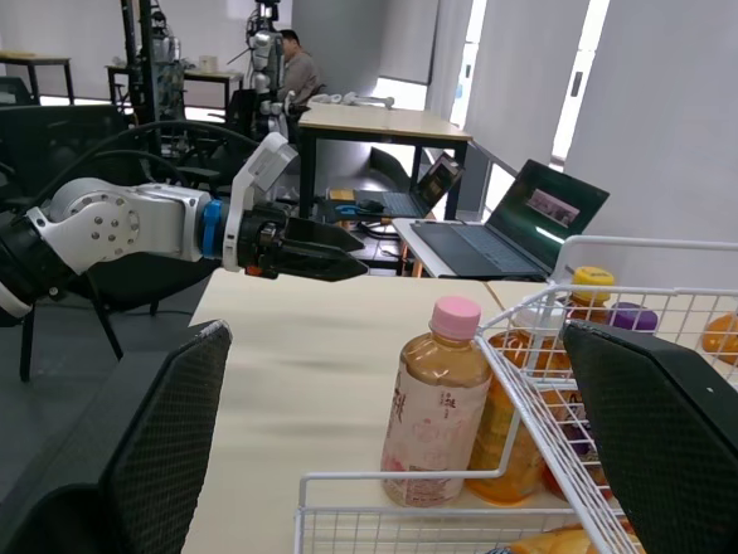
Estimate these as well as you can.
How far back from the lens is pixel x=612, y=549 (millimeters)? Answer in JSON.
Answer: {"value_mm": 135}
Please determine whether pixel x=281, y=540 is closer to the camera than pixel x=364, y=443. Answer in JSON.
Answer: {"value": true}
Which is farther from the spot the photo was taken from, pixel x=287, y=267 or pixel x=170, y=429? Answer in JSON.
Answer: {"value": "pixel x=287, y=267"}
Estimate how far from the lens pixel x=241, y=181 is. In millimeters, please. Answer in JSON.
Answer: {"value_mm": 399}
Can you tell if pixel x=141, y=231 is more than 160 millimetres away from the camera? Answer in JSON.
Answer: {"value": true}
what's the real distance pixel x=241, y=181 to pixel x=170, y=429
In millimeters, please. Answer in JSON.
Answer: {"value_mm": 353}
What is the true 3D distance from pixel x=364, y=443 to pixel x=612, y=549 (millimeters)? Answer in JSON.
Answer: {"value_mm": 294}
